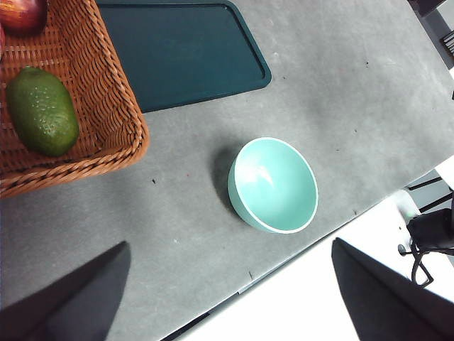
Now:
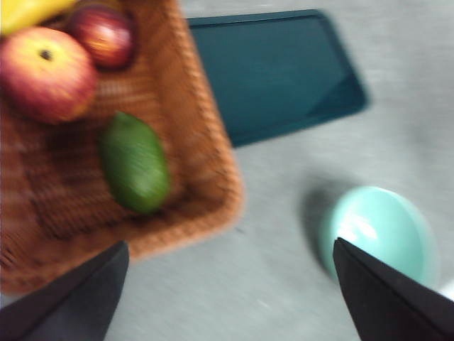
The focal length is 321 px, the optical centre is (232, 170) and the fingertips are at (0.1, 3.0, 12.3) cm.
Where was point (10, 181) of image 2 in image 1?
out of view
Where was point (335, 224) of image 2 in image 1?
[237, 168]
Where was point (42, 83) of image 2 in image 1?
out of view
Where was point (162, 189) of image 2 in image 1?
[70, 130]
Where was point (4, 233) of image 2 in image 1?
out of view
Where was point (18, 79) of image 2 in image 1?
out of view
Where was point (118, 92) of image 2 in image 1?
[27, 57]
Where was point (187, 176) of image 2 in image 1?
[96, 129]
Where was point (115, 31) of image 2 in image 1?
out of view
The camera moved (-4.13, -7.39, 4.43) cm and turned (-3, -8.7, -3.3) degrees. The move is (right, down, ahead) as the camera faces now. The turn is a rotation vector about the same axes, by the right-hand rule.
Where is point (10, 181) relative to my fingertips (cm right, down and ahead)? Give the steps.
Same point in image 1: out of view, so can't triangulate
Depth ≈ 25.4 cm
Right of the camera ≈ -17.4 cm
Down from the camera ≈ 0.8 cm
From the fingertips = (right, down, depth) - fingertips = (-17.4, 0.8, 25.4) - (0.1, 3.0, 12.3) = (-17.5, -2.2, 13.1) cm
Is that point where the fingertips would close? no
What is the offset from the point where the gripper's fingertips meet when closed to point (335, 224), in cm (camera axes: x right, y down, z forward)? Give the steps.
Same point in image 1: (237, 168)
Lens distortion: small
With the camera's turn undone = (237, 168) rotated by (3, 8.7, 3.3) degrees = (287, 153)
Shift in y = 153 - 224 = -71 px
Pixels from centre = 153 - 170 = -17 px
Depth = (focal length * move down - pixels from centre * move ahead) / shift = (321 * (-7.39) - (-17) * 4.43) / (-71) = (-2372.19 - (-75.31)) / (-71) = -2296.88 / (-71) = 32.4 cm
Right of the camera = (x - centre x) * depth / focal length = (335 - 232) * 32.4 / 321 = 10.4 cm
Down from the camera = (y - centre y) * depth / focal length = (224 - 170) * 32.4 / 321 = 5.5 cm
From the fingertips = (right, down, depth) - fingertips = (10.4, 5.5, 32.4) - (0.1, 3.0, 12.3) = (10.3, 2.5, 20.1) cm
Is that point where the fingertips would close? no
